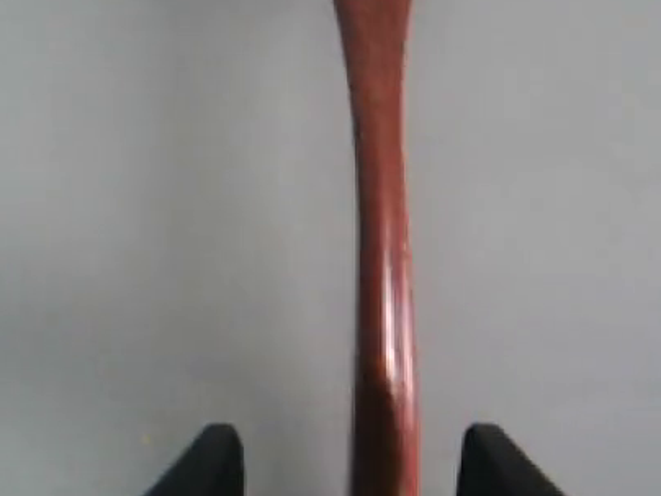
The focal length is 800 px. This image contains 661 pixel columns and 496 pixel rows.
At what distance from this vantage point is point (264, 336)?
0.146 meters

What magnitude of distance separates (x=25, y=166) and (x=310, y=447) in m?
0.072

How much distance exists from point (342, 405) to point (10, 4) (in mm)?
91

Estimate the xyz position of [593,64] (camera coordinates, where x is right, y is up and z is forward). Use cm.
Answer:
(4.4, 3.1, 13.5)

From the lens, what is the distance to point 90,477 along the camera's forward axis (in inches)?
5.97

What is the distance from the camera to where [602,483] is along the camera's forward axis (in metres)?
0.143

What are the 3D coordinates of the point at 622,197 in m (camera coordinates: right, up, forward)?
(0.050, 0.009, 0.137)

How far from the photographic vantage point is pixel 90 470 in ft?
0.497

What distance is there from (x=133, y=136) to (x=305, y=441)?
63mm

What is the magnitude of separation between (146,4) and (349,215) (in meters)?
0.050

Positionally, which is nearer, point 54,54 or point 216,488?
point 216,488

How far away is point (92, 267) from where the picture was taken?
0.147 m

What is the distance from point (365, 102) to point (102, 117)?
0.153ft

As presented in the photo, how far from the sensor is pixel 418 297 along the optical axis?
142 millimetres

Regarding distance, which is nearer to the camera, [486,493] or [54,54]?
[486,493]

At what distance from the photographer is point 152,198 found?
0.475 ft

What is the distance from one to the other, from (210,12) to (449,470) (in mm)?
91

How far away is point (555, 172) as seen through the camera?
5.43 inches

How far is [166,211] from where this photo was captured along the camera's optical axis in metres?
0.145

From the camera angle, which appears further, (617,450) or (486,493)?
(617,450)

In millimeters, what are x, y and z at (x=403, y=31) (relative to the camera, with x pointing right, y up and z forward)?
(12, 36, 137)
